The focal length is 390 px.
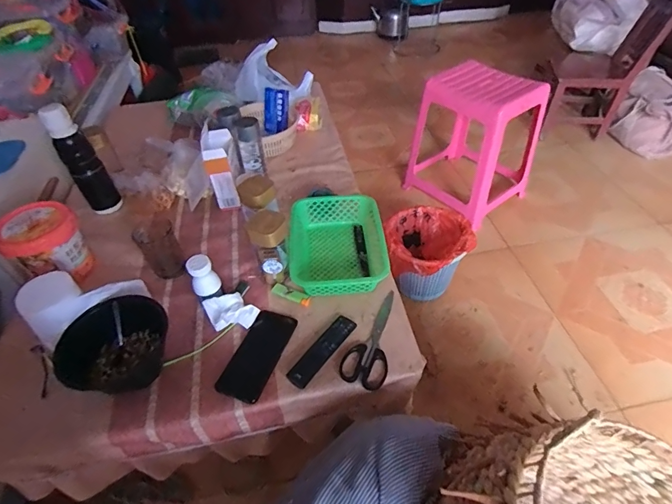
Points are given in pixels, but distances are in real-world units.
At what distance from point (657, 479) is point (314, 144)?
0.987 metres

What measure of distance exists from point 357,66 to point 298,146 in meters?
1.714

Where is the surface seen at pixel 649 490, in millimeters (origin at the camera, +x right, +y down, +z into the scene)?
(488, 371, 612)

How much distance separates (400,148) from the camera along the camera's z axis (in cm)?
183.7

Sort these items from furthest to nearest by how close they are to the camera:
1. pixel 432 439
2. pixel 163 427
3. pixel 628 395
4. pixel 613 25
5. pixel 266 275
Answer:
pixel 613 25 > pixel 628 395 > pixel 266 275 > pixel 163 427 > pixel 432 439

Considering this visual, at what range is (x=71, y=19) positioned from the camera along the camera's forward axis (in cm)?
140.4

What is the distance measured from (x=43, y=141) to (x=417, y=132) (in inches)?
46.42

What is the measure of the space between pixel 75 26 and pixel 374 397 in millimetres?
1649

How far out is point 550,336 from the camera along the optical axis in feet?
3.789

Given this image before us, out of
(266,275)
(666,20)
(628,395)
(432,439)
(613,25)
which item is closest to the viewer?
(432,439)

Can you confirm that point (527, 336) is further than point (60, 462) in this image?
Yes

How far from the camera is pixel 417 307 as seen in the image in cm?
124.0

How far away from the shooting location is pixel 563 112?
1913 millimetres

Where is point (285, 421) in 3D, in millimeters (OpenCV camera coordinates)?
(-84, 285, 660)

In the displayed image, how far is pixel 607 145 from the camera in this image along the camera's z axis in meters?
1.790

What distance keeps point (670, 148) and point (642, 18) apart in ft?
1.814

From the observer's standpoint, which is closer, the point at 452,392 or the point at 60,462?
the point at 60,462

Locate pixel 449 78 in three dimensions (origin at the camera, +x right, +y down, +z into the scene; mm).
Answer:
(376, -576, 1304)

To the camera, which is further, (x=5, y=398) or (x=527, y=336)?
(x=527, y=336)

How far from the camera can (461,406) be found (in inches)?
39.44

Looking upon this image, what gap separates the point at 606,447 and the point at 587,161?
57.34 inches

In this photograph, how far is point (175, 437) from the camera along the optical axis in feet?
1.959

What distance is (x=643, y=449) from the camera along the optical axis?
0.571m
